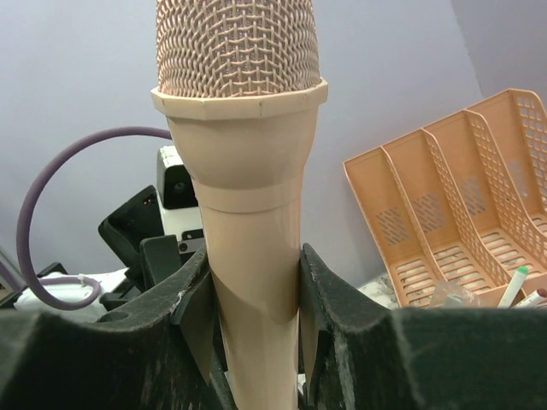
camera-to-point (286, 26) distance:
2.9in
larger camera distance point (128, 24) or point (232, 91):
point (128, 24)
real distance point (432, 197) to point (232, 91):
27.5in
